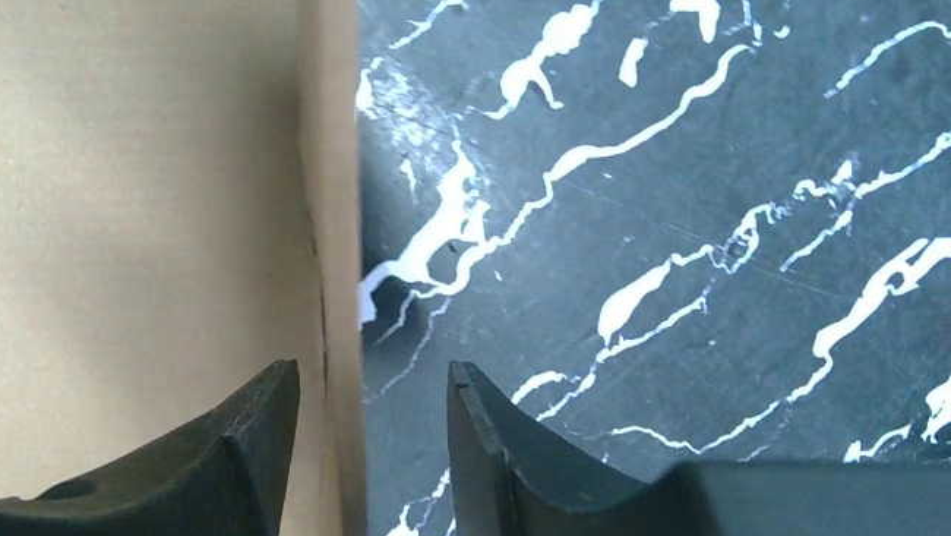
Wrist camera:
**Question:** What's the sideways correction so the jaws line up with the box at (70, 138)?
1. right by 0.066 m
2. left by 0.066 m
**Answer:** 2. left by 0.066 m

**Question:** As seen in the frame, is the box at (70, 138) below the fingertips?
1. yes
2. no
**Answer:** 2. no

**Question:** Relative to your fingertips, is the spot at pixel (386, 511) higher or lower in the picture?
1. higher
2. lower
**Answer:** 2. lower

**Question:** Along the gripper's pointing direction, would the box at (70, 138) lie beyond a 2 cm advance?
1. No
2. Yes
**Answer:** 2. Yes

